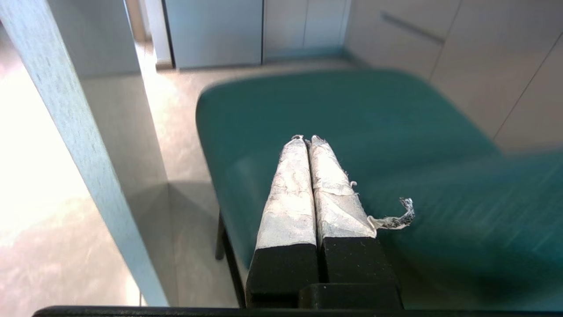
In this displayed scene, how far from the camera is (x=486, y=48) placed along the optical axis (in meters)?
1.269

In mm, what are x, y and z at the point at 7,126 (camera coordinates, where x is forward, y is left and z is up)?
(1398, 1359, 183)

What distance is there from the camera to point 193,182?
1202 millimetres

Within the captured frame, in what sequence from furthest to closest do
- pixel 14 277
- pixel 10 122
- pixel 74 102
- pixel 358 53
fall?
1. pixel 358 53
2. pixel 10 122
3. pixel 14 277
4. pixel 74 102

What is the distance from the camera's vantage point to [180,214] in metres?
1.070

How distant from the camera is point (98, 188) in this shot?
0.382 metres

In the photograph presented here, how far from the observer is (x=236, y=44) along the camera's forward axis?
6.738 ft

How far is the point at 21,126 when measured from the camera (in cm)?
140.6

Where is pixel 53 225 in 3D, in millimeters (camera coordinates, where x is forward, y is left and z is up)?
(982, 795, -217)

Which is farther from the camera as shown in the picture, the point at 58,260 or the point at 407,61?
the point at 407,61

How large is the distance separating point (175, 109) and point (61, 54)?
1432 mm

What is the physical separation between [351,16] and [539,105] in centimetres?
137.0

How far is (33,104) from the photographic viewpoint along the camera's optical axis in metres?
1.565

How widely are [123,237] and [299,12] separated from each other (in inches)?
85.41

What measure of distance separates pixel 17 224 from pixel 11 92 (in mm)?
1127

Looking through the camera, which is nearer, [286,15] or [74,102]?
[74,102]

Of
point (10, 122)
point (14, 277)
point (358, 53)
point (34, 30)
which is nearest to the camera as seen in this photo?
point (34, 30)

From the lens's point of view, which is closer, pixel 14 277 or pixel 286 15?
pixel 14 277

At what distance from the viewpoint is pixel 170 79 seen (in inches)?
76.21

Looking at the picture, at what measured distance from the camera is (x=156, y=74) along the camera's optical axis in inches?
77.76

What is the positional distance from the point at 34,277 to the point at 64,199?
325 mm

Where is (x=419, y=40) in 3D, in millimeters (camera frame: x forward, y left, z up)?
(1581, -769, 682)

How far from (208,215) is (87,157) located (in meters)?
0.750
